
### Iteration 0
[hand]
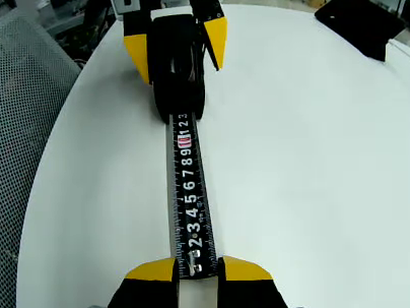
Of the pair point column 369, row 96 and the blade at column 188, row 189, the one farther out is point column 369, row 96.
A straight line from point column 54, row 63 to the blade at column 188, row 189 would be 29.0 cm long.

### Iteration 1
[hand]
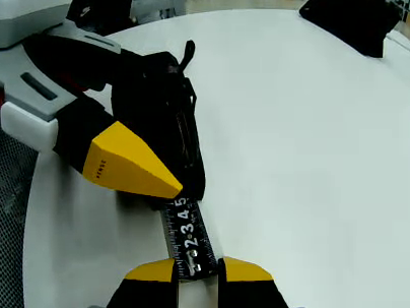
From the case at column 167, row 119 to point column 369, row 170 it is 17.1 cm.
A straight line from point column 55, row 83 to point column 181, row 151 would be 9.0 cm long.
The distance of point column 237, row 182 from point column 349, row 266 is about 10.6 cm.
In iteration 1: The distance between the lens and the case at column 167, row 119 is 12.5 cm.
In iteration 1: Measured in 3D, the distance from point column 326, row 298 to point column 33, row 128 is 19.6 cm.
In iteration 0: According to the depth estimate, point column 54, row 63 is 24.7 cm from the camera.
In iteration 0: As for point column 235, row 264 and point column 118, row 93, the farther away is point column 118, row 93.
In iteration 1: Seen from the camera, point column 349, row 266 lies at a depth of 10.8 cm.
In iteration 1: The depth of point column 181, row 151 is 12.9 cm.
